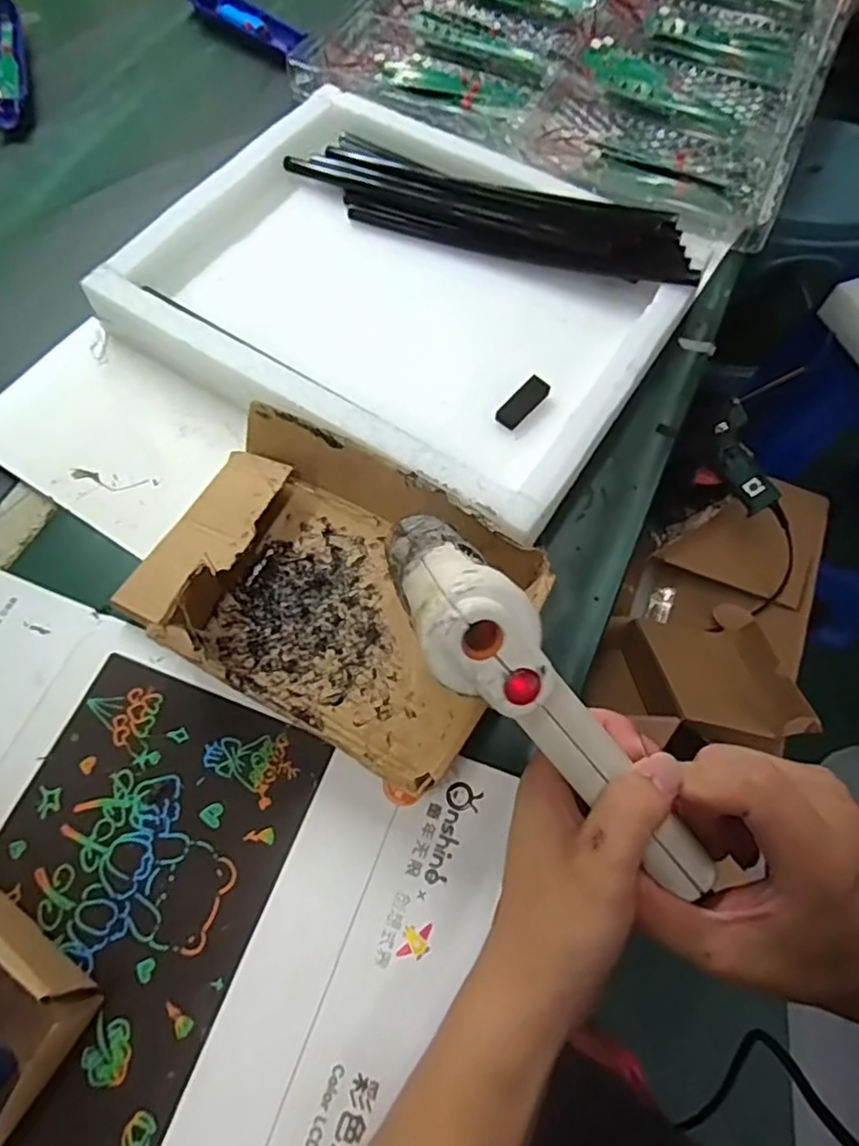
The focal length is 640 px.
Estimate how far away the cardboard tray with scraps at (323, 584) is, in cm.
36.8
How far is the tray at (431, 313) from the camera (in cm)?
47.7
